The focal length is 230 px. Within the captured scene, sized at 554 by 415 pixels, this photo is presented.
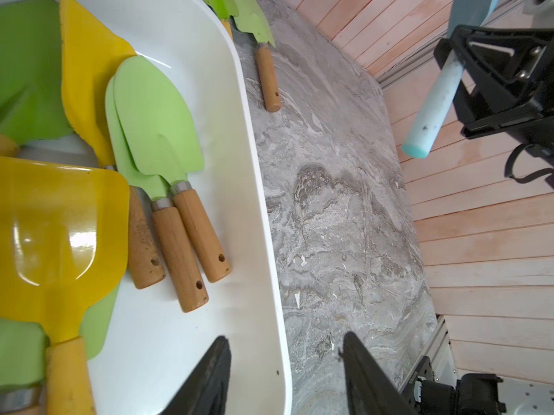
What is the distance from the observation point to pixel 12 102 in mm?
158

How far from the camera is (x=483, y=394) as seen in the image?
37.5 cm

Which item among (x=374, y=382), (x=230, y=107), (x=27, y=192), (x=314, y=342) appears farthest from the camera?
(x=314, y=342)

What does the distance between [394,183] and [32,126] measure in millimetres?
665

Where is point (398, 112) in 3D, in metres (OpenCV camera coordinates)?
(0.388, -0.285, 0.732)

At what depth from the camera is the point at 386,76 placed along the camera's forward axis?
735 mm

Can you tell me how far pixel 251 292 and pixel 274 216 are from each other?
0.386 ft

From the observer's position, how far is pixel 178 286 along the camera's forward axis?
181mm

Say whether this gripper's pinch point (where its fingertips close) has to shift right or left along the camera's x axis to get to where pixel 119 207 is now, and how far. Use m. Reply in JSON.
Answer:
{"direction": "left", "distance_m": 0.109}

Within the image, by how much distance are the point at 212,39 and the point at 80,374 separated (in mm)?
246

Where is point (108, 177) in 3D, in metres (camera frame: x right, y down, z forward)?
(-0.109, -0.018, 0.157)

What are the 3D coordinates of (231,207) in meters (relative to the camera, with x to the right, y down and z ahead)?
(-0.042, 0.000, 0.217)

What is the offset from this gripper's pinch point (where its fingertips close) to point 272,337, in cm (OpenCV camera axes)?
(-0.7, 4.5, 9.0)

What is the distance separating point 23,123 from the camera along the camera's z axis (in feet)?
0.514

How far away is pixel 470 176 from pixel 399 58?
380mm

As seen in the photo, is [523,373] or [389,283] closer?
[389,283]

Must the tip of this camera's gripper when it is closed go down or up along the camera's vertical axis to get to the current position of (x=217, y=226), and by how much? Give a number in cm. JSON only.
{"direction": "up", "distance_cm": 3.5}

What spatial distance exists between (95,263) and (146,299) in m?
0.049

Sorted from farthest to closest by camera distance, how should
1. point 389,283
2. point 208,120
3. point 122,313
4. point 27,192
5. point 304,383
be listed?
point 389,283 → point 304,383 → point 208,120 → point 122,313 → point 27,192

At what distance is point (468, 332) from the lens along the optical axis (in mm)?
632

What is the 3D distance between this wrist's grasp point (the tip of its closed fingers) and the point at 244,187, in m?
0.134

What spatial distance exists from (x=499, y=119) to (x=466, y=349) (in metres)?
0.717

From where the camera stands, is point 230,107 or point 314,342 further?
point 314,342

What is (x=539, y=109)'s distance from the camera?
0.178 m

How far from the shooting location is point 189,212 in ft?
0.660

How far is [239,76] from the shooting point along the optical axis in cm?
20.8

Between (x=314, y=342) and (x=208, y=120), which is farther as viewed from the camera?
(x=314, y=342)
